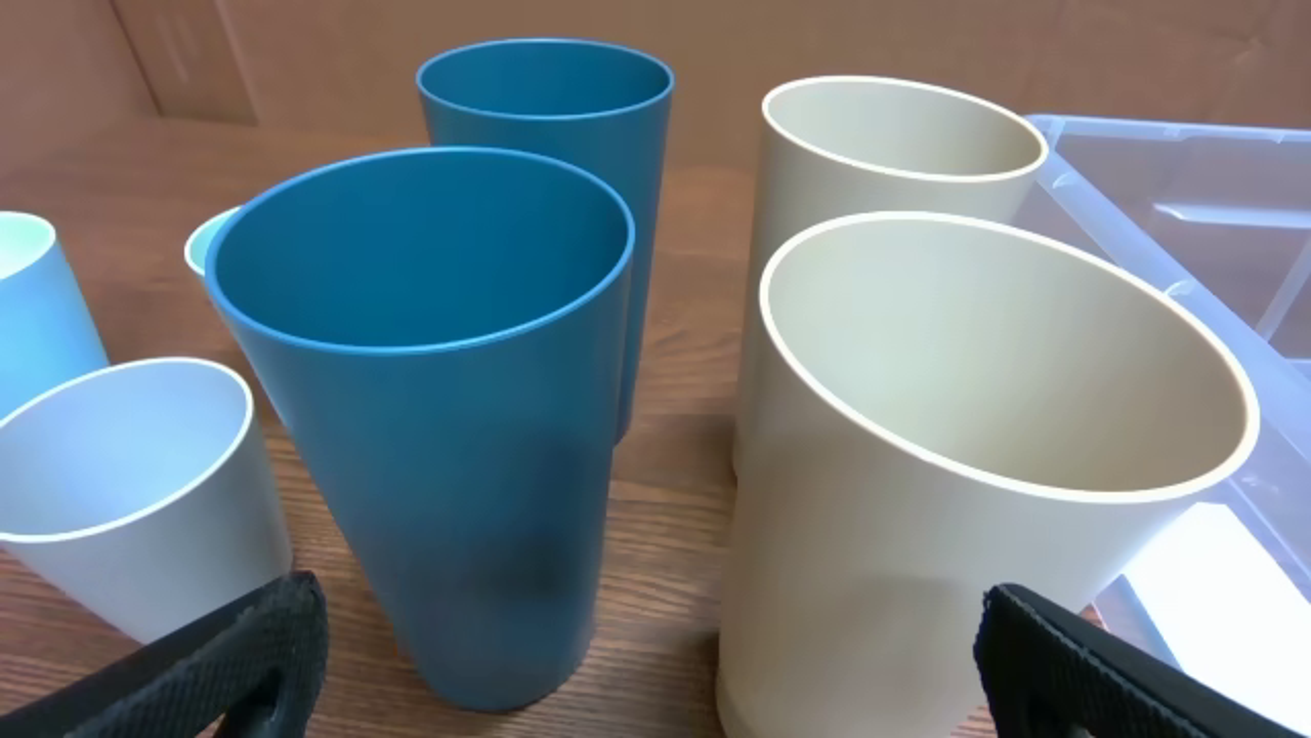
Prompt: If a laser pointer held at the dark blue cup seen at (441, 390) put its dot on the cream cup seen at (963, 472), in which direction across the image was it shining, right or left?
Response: Right.

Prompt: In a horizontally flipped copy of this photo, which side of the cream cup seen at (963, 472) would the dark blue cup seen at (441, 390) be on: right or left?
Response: Right.

